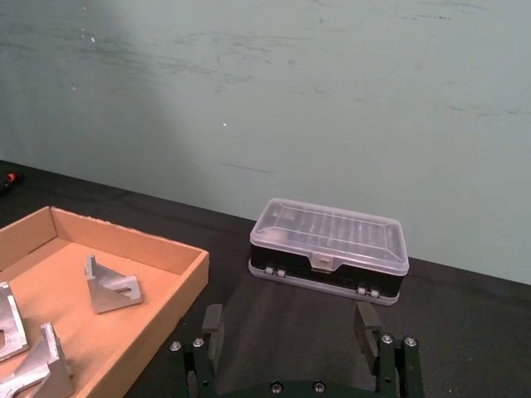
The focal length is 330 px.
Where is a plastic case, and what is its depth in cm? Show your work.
Position in the image: (340, 252)
Edges: (250, 233), (408, 266)
Apparent size = sqrt((408 - 250)^2 + (266 - 233)^2) = 161 px
True size: about 15.2 cm
Depth = focal length * true size / apparent size = 330 * 15.2 / 161 = 31.2 cm
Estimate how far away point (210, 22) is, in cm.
60.6
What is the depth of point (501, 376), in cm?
26.2
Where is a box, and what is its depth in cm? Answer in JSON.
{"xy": [46, 246], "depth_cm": 35.8}
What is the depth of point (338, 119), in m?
0.605
